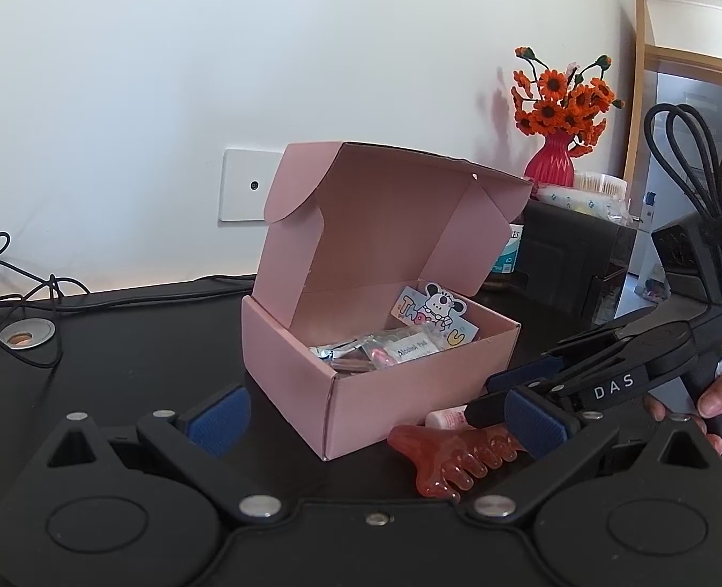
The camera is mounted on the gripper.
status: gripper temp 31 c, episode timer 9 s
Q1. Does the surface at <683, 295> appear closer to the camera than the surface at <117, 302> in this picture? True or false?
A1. true

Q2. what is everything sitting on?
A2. it's all on a black desk or table against a white wall.

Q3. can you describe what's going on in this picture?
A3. an open pink box with small packets and a cartoon card inside sits on a black surface, with a reddish comb-like massage tool in front of it. another black gripper is reaching in from the right, with someone's fingers visible at the edge. behind them there's a white wall and a vase of orange flowers.

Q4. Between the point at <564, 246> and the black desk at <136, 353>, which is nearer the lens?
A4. the black desk

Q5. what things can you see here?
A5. there's a pink box with packets and a card, a reddish massage tool, a vase of orange flowers, some black cables, a wall plate and black grippers.

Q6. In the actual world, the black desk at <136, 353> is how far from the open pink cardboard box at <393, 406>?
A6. 20.7 cm

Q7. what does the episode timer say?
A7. 9 s

